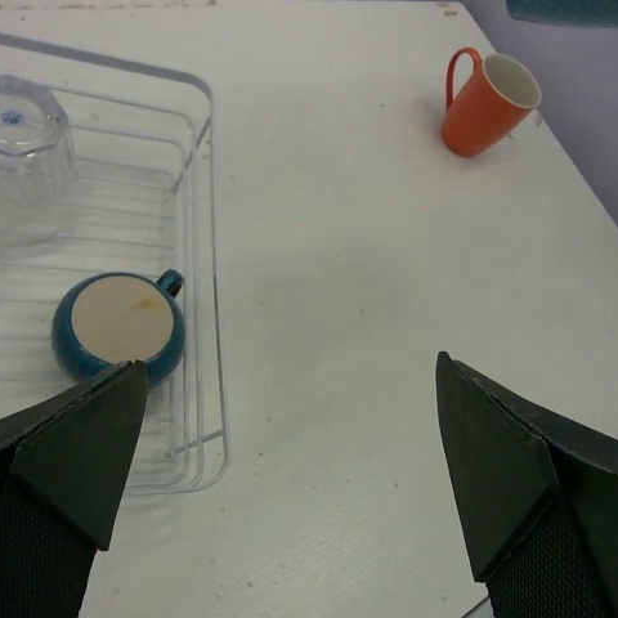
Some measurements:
<question>To centre the dark blue cup in a zoomed-in view, which direction should the image itself be dragged, left or right?</question>
<answer>Right</answer>
<question>If the dark blue cup swapped spots with whatever lies at the centre of the frame, would the centre item head right or left?</question>
<answer>Left</answer>
<question>Suppose the dish rack at (209,256) gets bumped rightward in the photo. Does that move it toward the centre?</question>
<answer>Yes</answer>
<question>Of the two upright gridlines in a rule-of-thirds overlay, which one, right or left, is more distant from the dish rack at (209,256)?</question>
<answer>Right</answer>
